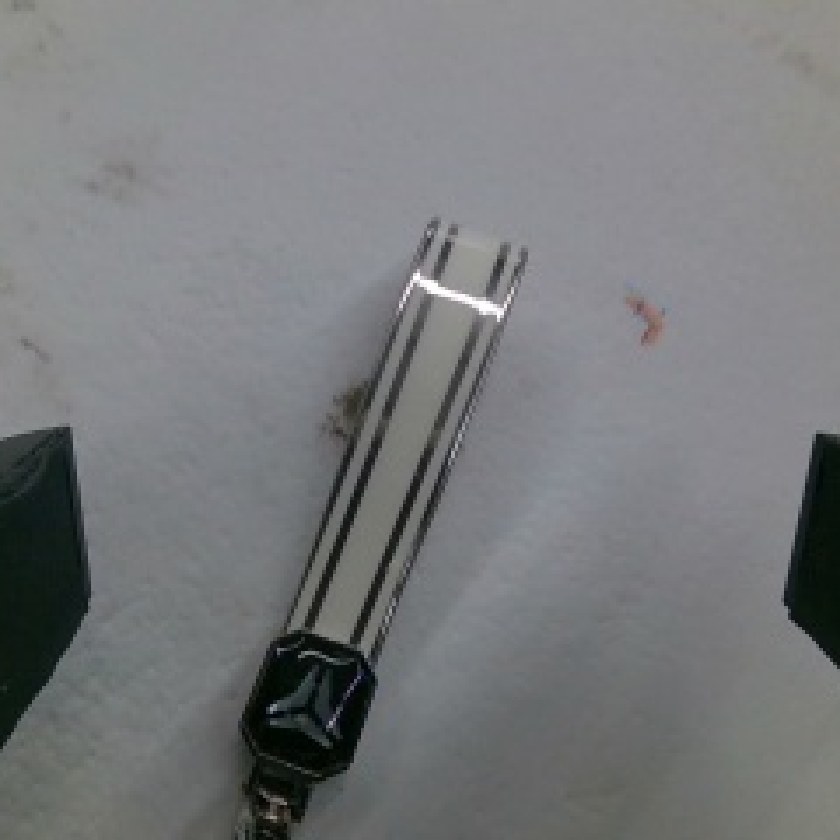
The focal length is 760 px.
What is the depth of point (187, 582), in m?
0.122
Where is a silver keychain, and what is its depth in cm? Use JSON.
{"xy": [316, 677], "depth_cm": 10.9}
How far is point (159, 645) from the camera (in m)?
0.118
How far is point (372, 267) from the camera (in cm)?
15.0
